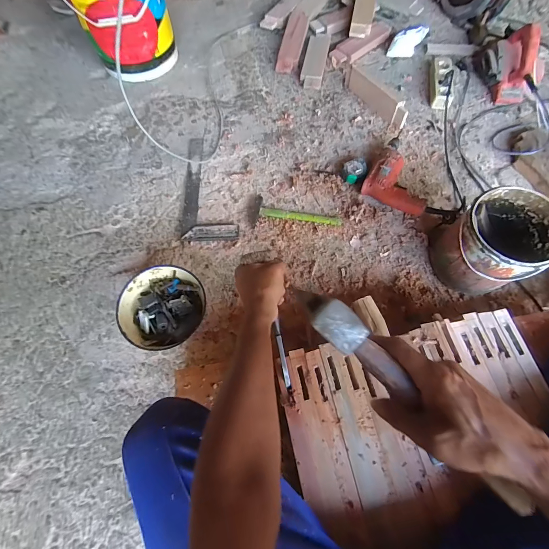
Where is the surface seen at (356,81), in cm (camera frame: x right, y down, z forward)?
(26.1, -61.7, 94.9)

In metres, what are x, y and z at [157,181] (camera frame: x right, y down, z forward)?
(-0.342, -0.271, 0.866)

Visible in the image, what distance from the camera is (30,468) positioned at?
1.940ft

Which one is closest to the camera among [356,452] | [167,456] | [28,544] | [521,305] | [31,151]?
[167,456]

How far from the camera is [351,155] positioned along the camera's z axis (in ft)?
2.86

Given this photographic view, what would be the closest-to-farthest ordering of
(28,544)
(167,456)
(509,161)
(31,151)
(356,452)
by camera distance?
(167,456), (356,452), (28,544), (509,161), (31,151)

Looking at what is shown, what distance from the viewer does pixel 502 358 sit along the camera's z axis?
530 millimetres

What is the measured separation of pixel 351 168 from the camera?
816mm

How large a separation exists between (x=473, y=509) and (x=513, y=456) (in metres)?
0.30

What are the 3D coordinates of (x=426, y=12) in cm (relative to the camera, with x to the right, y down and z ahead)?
(58.0, -100.0, 113.2)

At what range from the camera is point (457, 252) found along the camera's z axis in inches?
24.86

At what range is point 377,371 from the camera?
268 mm

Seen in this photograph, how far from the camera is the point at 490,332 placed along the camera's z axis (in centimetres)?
54.9

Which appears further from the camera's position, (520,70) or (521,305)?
(520,70)

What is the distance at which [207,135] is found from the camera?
92.0 centimetres

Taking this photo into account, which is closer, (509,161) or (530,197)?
(530,197)

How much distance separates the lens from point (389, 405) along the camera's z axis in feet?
0.95

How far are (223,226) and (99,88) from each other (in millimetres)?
747

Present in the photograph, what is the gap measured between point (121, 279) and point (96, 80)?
81.4cm

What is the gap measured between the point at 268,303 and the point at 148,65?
41.07 inches

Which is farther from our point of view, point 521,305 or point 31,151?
point 31,151

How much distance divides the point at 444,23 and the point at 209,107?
0.95 meters

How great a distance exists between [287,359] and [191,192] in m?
0.55
